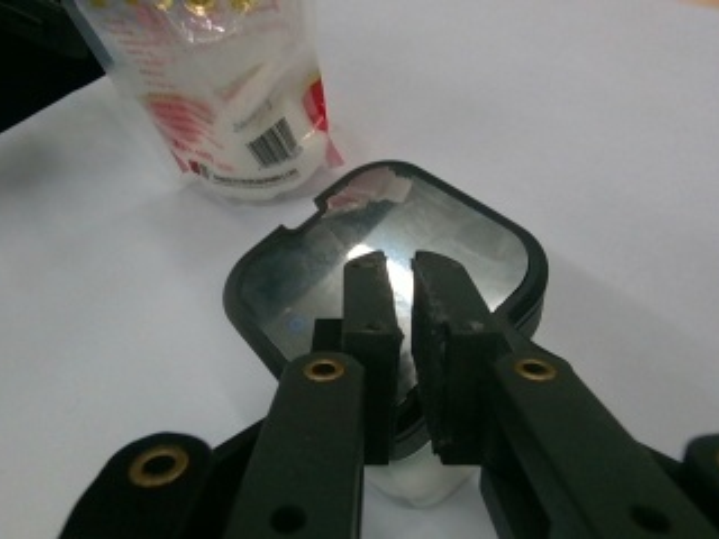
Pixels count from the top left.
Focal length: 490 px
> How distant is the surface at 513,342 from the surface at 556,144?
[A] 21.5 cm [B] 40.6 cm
[A]
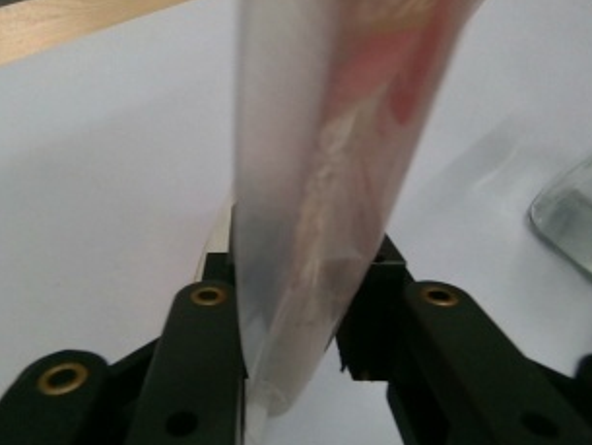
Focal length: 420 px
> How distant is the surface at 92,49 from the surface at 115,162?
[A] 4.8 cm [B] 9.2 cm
[B]
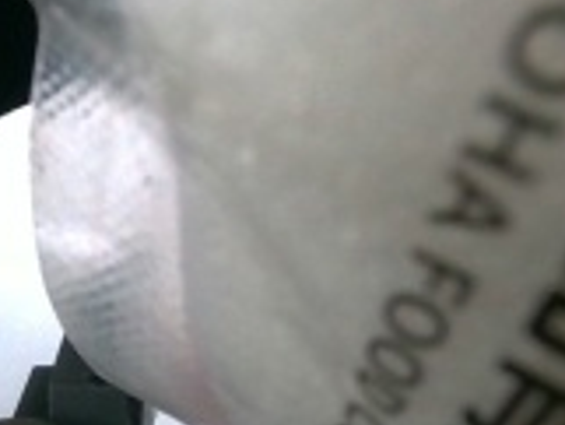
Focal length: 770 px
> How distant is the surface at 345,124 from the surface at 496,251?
1.2 cm
